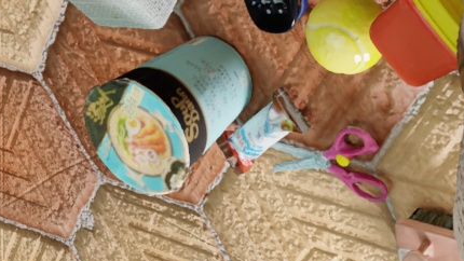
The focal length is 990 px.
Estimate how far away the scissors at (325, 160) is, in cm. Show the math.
Opposite edges: (274, 148), (384, 181)
Actual size across the view ≈ 10.2 cm
Apparent size = √((384 − 274)² + (181 − 148)²) = 115 px
Depth = focal length × actual size ÷ apparent size = 990 × 10.2 ÷ 115 = 87.8 cm
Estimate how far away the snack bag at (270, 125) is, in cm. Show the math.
Opposite edges: (226, 157), (296, 107)
Actual size across the view ≈ 7.8 cm
Apparent size = √((296 − 226)² + (157 − 107)²) = 86 px
Depth = focal length × actual size ÷ apparent size = 990 × 7.8 ÷ 86 = 89.8 cm
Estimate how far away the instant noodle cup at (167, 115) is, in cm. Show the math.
Opposite edges: (98, 157), (252, 81)
Actual size across the view ≈ 14.8 cm
Apparent size = √((252 − 98)² + (157 − 81)²) = 172 px
Depth = focal length × actual size ÷ apparent size = 990 × 14.8 ÷ 172 = 85.2 cm
